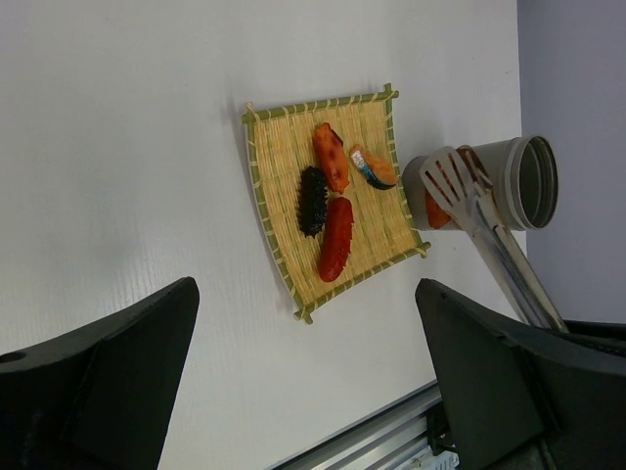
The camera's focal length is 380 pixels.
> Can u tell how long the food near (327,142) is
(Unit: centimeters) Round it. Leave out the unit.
7
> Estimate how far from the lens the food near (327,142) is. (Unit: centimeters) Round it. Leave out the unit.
41
